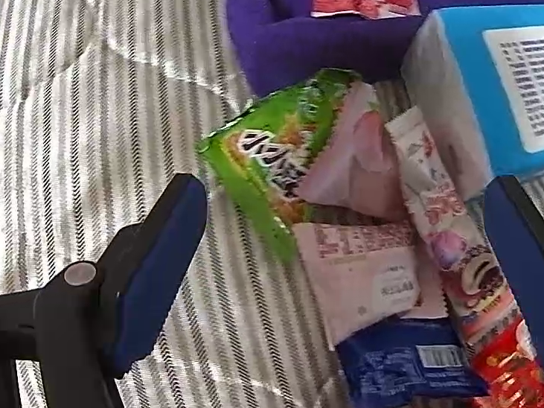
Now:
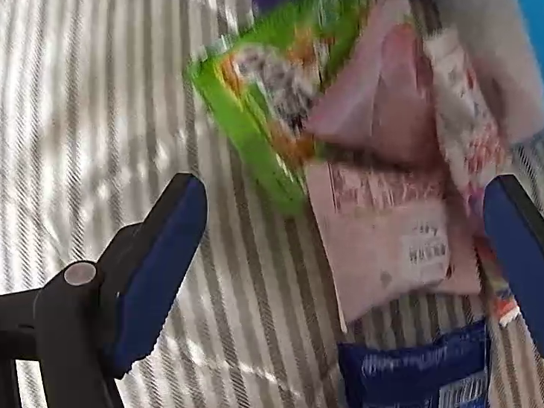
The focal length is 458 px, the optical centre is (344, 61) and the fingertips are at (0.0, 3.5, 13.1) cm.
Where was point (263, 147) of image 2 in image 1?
[264, 209]
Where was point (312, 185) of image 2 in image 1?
[303, 238]
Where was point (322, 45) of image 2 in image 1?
[307, 132]
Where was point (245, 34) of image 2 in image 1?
[245, 117]
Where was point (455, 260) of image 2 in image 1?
[424, 293]
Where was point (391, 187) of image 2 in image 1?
[365, 239]
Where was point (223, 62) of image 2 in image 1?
[228, 139]
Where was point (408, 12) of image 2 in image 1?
[374, 100]
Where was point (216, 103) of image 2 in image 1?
[224, 172]
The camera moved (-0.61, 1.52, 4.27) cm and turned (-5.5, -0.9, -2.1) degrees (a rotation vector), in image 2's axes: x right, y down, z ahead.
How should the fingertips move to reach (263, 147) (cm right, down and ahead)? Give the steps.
Same point in image 1: (264, 209)
Lens distortion: too large to triangulate
Estimated depth ≈ 15.0 cm
Right of the camera = (x - centre x) × depth / focal length = (263 - 344) × 15.0 / 458 = -2.7 cm
Down from the camera = (y - centre y) × depth / focal length = (147 - 61) × 15.0 / 458 = 2.8 cm
Offset = (right, down, depth) - fingertips = (-2.7, 2.8, 15.0) - (0.0, 3.5, 13.1) = (-2.7, -0.7, 1.9) cm
Between the fingers? no
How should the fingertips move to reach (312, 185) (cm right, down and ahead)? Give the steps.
Same point in image 1: (303, 238)
Lens distortion: small
Corrected for the turn = (303, 238) rotated by (5.5, 0.9, 2.1) degrees = (306, 188)
Parallax in x = 306 - 312 = -6 px, too small to triangulate
Estimated depth ≈ 14.1 cm
Right of the camera = (x - centre x) × depth / focal length = (312 - 344) × 14.1 / 458 = -1.0 cm
Down from the camera = (y - centre y) × depth / focal length = (185 - 61) × 14.1 / 458 = 3.8 cm
Offset = (right, down, depth) - fingertips = (-1.0, 3.8, 14.1) - (0.0, 3.5, 13.1) = (-1.0, 0.3, 1.0) cm
Between the fingers? maybe
